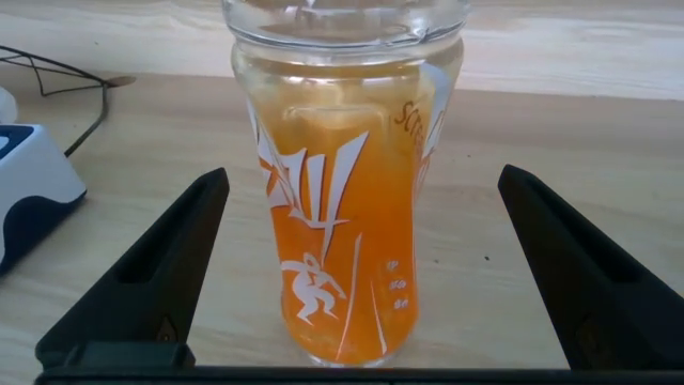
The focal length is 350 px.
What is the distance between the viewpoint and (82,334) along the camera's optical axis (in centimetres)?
6.5

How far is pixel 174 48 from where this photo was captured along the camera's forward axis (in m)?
0.53

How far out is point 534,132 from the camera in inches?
14.65

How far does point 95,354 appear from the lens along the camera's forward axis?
6.1 centimetres

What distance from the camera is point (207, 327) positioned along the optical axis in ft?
0.70

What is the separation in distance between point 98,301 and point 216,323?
0.16 metres

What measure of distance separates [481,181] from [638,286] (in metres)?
0.25

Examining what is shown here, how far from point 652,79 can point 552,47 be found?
121 millimetres

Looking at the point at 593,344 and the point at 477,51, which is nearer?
the point at 593,344

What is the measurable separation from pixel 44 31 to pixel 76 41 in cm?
5.6

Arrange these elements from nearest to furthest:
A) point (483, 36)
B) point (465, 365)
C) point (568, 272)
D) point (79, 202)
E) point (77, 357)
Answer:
1. point (77, 357)
2. point (568, 272)
3. point (465, 365)
4. point (79, 202)
5. point (483, 36)

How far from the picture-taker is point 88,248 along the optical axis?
0.885 feet

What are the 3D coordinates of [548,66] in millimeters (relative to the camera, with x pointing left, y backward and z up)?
(-248, -417, 149)

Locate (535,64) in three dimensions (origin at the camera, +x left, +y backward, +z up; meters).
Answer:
(-0.233, -0.419, 0.152)

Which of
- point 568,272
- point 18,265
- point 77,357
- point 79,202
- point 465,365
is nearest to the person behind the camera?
point 77,357

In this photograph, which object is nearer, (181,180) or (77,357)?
(77,357)

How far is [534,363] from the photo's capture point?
0.19 meters

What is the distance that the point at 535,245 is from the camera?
100 mm

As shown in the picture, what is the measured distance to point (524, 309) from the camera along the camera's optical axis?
0.712 feet

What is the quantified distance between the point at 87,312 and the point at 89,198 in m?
0.31

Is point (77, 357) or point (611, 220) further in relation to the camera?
point (611, 220)

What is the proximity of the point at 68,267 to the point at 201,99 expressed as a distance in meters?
0.28

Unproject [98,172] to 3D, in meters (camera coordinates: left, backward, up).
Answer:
(0.244, -0.350, 0.018)
